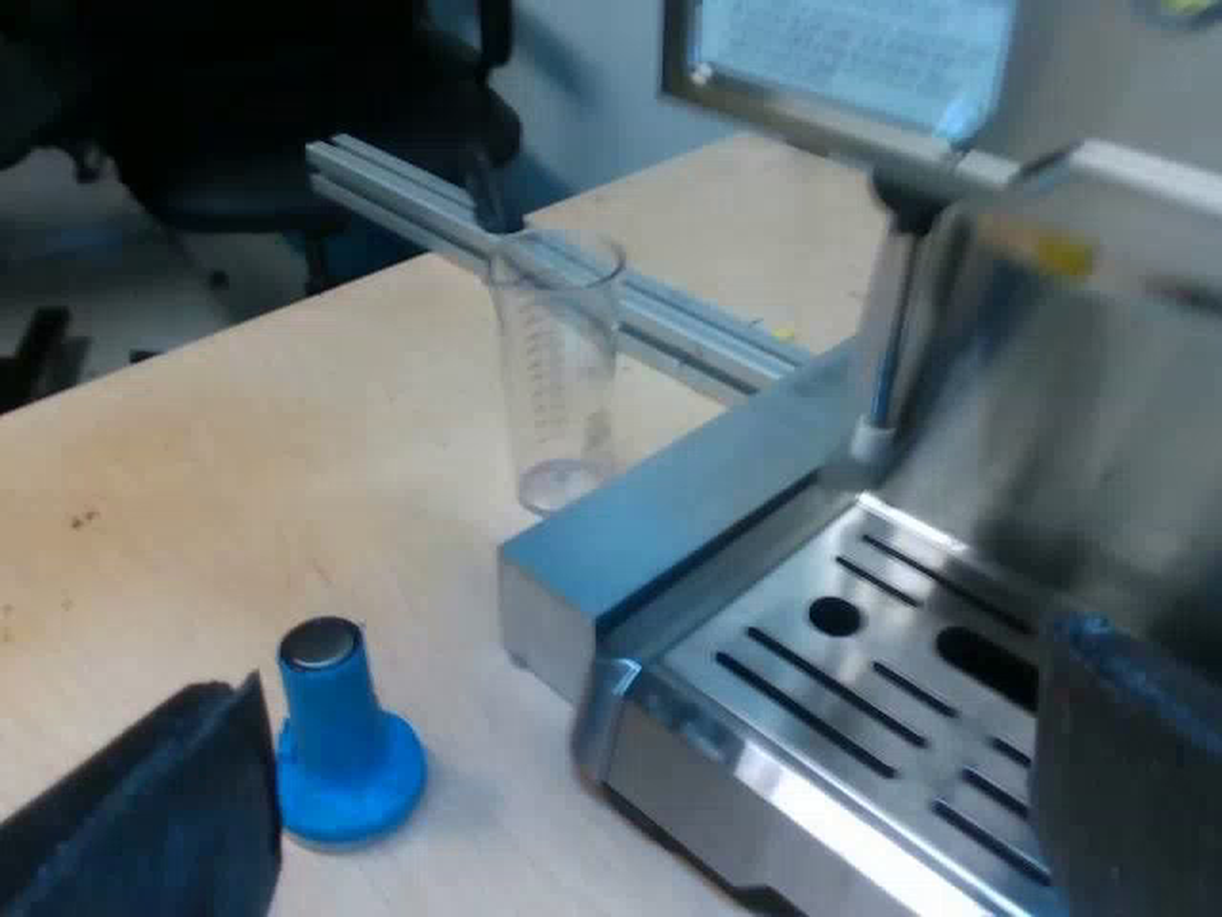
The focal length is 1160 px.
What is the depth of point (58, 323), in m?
1.914
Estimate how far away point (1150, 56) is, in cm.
18.5
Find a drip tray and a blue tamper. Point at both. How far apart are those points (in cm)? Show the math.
Drip tray: at (875, 660), depth ≈ 36.1 cm
Blue tamper: at (350, 759), depth ≈ 36.3 cm
Difference across the image ≈ 16.5 cm
Depth difference = 36.3 − 36.1 = 0.2 cm
Total distance = √(difference across the image² + depth difference²) = √(16.5² + 0.2²) = 16.5 cm
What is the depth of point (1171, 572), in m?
0.352
